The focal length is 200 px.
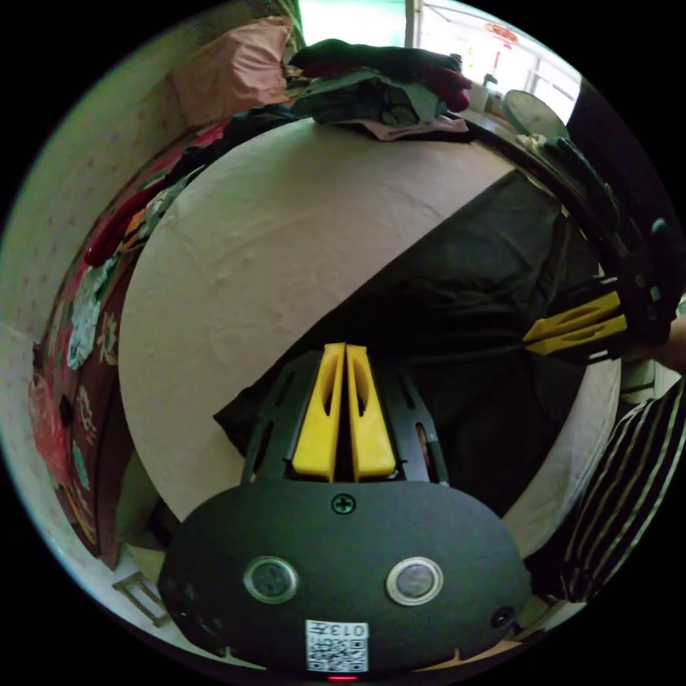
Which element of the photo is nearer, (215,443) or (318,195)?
(215,443)

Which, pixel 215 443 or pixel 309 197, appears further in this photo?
pixel 309 197

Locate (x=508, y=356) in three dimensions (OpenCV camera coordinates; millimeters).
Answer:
(179, 11, 178)

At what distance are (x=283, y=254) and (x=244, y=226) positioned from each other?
9.5cm

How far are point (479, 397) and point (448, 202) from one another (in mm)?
282

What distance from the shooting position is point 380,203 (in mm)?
237

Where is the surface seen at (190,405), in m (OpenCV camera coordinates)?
(-0.181, 0.067, 0.184)

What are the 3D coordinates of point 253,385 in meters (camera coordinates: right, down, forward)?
(-0.089, 0.037, 0.177)

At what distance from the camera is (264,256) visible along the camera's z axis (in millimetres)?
221

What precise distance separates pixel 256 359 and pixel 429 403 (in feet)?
0.579

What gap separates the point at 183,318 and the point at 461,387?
13.32 inches

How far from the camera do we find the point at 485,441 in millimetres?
163

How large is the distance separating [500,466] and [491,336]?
145 mm

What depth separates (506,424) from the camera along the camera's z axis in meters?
0.165

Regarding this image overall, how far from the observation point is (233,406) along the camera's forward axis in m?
0.167

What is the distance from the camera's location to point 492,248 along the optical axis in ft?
0.711

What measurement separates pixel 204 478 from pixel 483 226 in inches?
19.59

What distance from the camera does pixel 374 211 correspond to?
23.3 centimetres

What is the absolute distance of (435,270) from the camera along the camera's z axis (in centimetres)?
21.0

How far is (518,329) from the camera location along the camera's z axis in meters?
0.188
